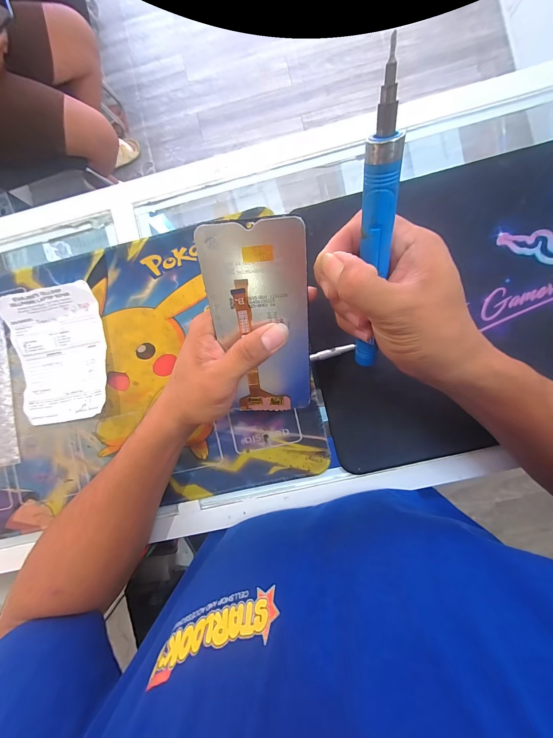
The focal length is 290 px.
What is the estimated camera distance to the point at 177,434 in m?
0.250

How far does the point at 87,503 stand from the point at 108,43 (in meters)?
2.217

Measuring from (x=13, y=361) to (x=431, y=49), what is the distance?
2.186 meters

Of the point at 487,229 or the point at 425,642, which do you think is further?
the point at 487,229

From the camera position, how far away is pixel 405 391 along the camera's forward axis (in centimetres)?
30.5

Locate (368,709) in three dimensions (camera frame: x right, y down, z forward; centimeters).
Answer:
(4.2, 15.4, 13.0)

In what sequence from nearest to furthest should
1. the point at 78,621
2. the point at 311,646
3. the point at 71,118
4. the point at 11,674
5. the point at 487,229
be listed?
the point at 311,646, the point at 11,674, the point at 78,621, the point at 487,229, the point at 71,118

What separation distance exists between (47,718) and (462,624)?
0.265 meters

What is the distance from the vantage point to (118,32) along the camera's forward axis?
4.775ft

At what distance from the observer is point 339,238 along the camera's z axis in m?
0.189

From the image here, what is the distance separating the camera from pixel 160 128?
4.803ft

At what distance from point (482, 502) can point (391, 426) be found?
1414 mm

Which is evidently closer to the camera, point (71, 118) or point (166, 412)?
point (166, 412)

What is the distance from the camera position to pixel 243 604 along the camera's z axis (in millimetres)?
191

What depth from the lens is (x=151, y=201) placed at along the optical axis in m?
0.332

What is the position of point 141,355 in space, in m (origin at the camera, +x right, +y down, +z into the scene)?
(-0.153, -0.015, 0.327)

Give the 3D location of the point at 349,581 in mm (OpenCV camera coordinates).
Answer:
(47, 136, 184)

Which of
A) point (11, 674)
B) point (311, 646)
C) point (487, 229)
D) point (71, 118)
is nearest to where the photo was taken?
point (311, 646)

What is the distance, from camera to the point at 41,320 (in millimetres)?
325

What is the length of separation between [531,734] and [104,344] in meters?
0.406

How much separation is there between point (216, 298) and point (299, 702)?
227mm

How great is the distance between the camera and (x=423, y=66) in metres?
1.430

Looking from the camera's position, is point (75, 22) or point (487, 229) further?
point (75, 22)
